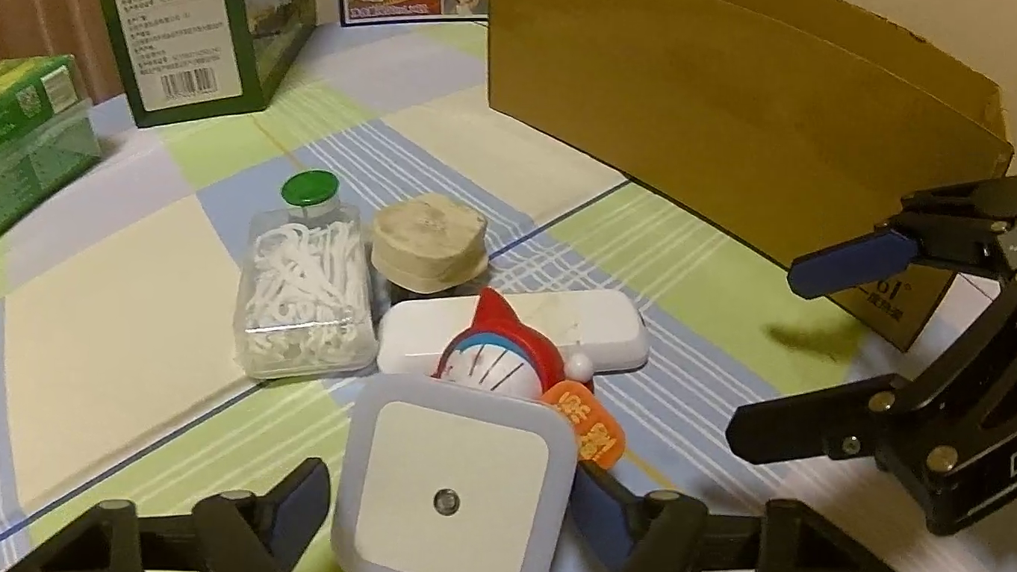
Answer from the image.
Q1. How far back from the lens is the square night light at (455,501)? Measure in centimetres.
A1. 14.9 cm

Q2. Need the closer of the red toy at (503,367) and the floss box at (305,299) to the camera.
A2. the red toy

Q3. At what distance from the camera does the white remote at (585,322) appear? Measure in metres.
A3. 0.227 m

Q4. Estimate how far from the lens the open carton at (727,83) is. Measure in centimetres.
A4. 24.3 cm

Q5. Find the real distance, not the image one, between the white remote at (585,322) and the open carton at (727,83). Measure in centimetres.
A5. 15.3 cm

